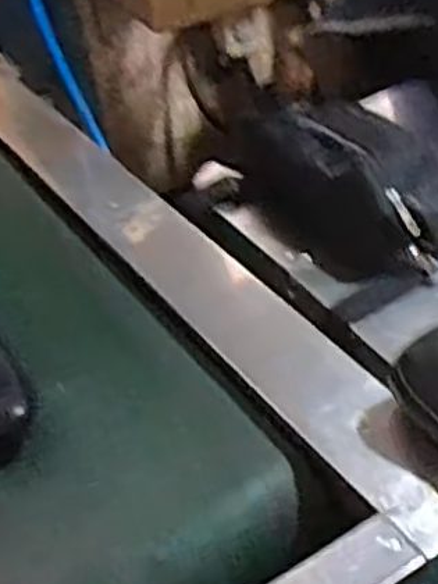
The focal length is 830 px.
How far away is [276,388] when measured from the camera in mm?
664

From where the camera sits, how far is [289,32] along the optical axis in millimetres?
1813

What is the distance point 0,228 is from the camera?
948 mm

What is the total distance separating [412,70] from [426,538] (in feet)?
2.83

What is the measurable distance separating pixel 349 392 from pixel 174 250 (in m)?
0.26

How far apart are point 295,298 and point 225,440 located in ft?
0.59

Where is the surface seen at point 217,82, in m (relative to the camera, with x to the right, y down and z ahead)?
(0.000, -0.463, 1.948)

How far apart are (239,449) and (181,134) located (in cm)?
144.4

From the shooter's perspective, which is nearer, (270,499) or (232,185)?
(270,499)

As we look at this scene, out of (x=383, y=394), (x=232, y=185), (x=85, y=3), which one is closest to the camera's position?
(x=383, y=394)

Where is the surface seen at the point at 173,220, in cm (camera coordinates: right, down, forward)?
(-4.6, -7.1, 87.1)

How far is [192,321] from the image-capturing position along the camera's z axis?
0.75 metres

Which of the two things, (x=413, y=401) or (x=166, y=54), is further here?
(x=166, y=54)

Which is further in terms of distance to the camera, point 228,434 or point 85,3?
point 85,3

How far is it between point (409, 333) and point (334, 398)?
0.13 meters

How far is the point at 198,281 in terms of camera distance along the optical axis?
0.79m

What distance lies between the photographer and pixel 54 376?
76.5 cm

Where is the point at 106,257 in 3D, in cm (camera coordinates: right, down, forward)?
(-11.3, -3.3, 86.2)

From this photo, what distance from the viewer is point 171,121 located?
2000 mm

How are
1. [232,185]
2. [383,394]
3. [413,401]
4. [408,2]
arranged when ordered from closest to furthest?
[413,401] → [383,394] → [232,185] → [408,2]

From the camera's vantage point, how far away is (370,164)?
31.03 inches

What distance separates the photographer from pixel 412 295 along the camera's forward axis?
2.547ft

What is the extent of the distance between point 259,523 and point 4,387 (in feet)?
0.83
